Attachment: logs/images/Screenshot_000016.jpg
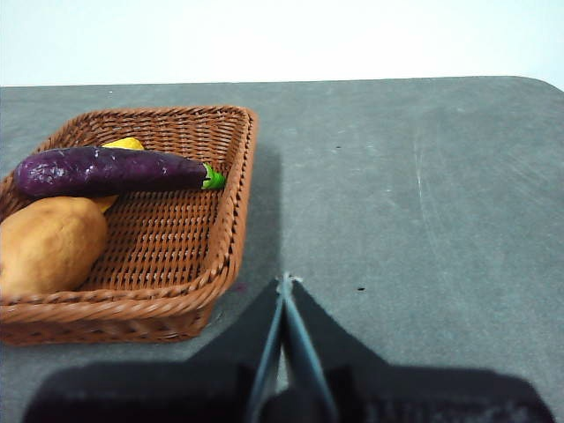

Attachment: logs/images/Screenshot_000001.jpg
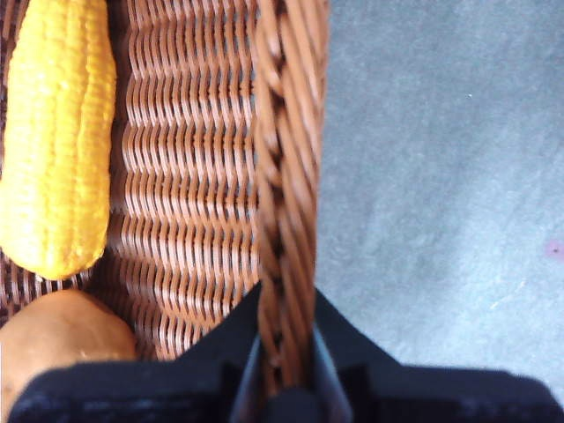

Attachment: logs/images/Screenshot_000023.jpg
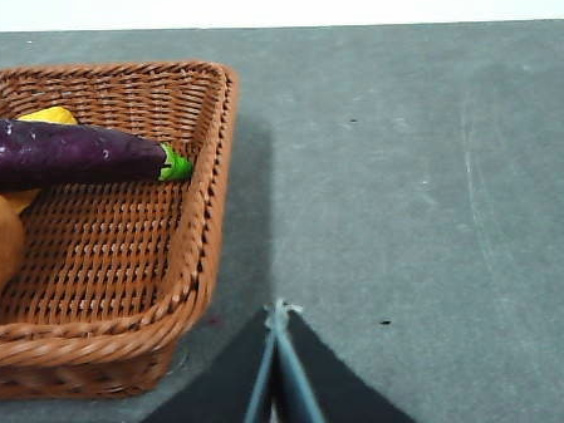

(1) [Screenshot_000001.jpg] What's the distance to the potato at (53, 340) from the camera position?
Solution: 17.7 centimeters
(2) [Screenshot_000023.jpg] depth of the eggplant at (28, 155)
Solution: 29.9 centimeters
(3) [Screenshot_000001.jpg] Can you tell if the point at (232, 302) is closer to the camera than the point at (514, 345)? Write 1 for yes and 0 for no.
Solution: 1
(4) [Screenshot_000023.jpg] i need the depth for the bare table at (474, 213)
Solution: 36.6 centimeters
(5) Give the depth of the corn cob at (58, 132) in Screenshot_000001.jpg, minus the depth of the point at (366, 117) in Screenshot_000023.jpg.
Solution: -30.9 centimeters
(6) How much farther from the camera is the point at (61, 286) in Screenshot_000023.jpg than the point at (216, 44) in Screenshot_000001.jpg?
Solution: 12.6 centimeters
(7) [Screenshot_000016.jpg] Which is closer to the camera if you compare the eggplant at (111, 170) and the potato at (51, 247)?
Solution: the potato
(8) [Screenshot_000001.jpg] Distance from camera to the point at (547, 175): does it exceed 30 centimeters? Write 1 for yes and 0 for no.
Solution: 0
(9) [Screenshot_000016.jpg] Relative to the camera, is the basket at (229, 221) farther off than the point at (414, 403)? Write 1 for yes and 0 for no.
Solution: 1
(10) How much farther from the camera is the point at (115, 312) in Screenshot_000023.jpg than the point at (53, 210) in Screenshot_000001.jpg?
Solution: 10.7 centimeters
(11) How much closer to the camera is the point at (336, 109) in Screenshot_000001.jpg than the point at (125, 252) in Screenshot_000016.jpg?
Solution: 8.8 centimeters
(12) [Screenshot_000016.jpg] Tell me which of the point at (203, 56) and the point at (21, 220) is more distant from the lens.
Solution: the point at (203, 56)
